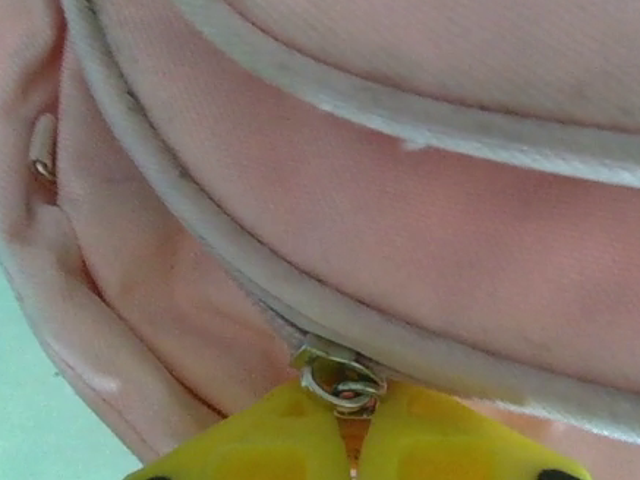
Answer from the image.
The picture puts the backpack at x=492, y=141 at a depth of 6.3 cm.
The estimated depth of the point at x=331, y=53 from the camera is 6.8 cm.
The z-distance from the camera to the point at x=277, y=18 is 7.0 cm.
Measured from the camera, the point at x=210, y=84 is 7.9 cm away.
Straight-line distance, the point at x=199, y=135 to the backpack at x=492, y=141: 4.0 cm.
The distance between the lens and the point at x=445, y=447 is 7.2 cm.
